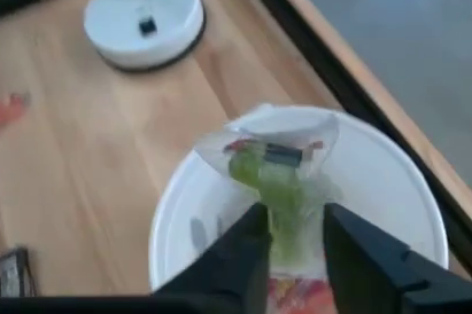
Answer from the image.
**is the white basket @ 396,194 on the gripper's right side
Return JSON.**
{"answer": true}

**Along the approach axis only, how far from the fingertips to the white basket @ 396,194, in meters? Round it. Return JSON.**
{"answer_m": 0.09}

